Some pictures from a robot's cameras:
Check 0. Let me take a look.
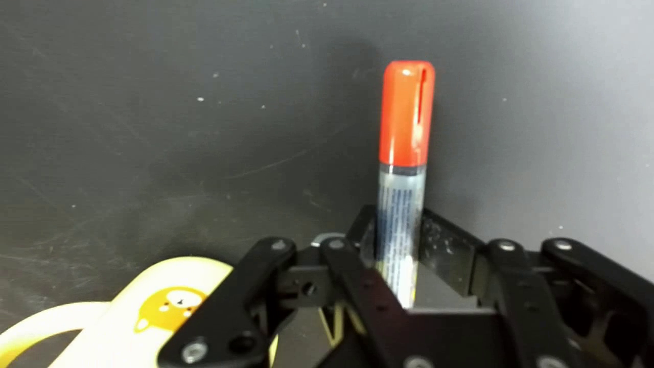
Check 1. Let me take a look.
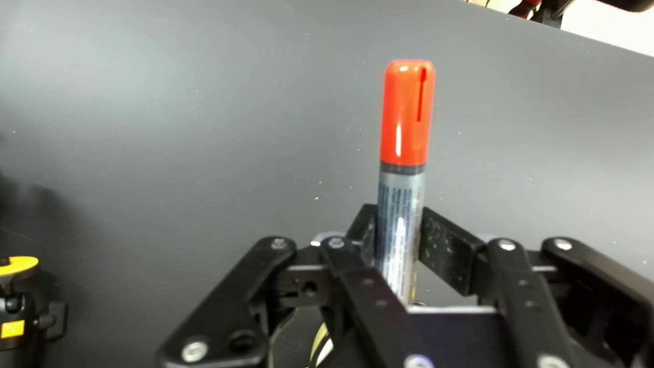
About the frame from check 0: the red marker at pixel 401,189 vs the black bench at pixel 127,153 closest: red marker
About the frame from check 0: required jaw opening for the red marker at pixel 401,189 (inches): 0.7
